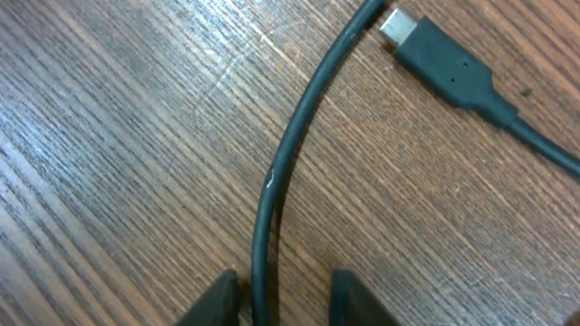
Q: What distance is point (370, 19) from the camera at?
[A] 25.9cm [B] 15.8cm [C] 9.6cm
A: C
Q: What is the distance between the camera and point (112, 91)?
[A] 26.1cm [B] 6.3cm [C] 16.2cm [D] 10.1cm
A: D
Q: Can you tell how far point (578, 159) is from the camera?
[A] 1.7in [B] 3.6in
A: B
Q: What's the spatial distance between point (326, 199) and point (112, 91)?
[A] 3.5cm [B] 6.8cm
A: B
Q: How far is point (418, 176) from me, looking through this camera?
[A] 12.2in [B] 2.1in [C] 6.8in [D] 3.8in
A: D
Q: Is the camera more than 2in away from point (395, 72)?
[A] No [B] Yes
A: B
